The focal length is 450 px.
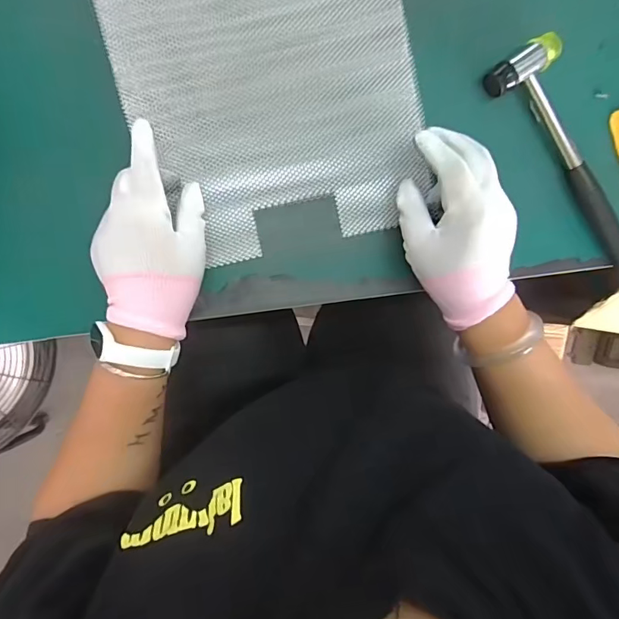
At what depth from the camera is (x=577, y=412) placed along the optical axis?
0.406 m

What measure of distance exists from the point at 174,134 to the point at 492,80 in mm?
274

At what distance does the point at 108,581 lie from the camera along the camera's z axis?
8.90 inches

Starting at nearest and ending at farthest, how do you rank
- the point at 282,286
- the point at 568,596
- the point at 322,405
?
the point at 568,596
the point at 322,405
the point at 282,286

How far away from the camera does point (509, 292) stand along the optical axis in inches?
15.50

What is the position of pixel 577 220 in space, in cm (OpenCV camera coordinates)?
(24.6, -8.3, 43.6)

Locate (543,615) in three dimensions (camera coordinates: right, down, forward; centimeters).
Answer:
(10.7, 14.1, 21.4)

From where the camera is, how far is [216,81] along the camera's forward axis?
0.381 metres

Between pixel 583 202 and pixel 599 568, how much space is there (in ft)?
1.041

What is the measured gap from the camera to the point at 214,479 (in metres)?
0.284

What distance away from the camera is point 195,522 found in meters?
0.258

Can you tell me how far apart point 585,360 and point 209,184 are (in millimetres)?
992

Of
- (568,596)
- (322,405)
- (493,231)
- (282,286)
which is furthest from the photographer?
(282,286)

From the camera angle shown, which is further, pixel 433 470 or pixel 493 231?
pixel 493 231

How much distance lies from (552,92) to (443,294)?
0.799 ft

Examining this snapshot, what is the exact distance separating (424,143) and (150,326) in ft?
0.862

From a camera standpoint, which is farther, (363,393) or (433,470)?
(363,393)

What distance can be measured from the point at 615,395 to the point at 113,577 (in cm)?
116.1

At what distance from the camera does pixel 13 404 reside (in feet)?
2.961

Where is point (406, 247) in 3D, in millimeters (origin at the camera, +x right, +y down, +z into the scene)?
(82, -54, 394)

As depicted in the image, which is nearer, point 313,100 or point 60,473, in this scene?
point 60,473

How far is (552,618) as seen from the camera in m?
0.212

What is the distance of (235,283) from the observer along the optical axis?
0.410 metres
